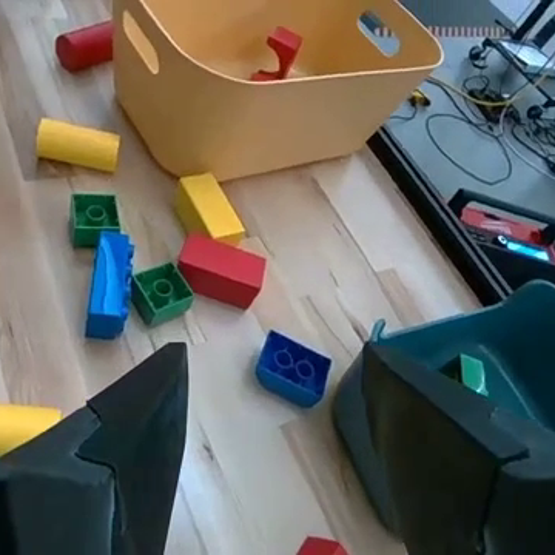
Reading the image from its left edge, does the long blue brick @ (110, 284) come later than the square blue brick @ (293, 367)?
Answer: no
When the gripper slides sideways to push the long blue brick @ (110, 284), which side of the gripper leads, right or left, from the camera's view?
Answer: left
If the photo were a map with north at the top, would the red rectangular brick @ (221, 270) be north of the square blue brick @ (293, 367)?
Answer: yes
